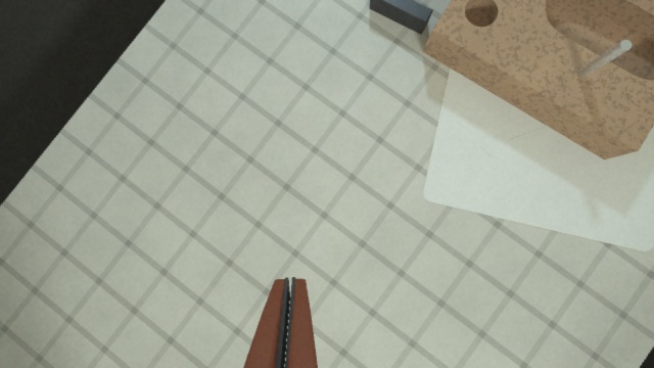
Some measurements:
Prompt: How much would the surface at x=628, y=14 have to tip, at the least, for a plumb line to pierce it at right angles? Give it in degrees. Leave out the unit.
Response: 90

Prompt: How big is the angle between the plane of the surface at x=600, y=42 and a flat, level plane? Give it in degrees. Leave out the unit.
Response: 0

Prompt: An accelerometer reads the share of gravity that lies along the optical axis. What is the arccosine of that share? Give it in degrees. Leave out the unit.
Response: 6

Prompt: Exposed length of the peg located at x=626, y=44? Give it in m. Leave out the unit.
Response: 0.05

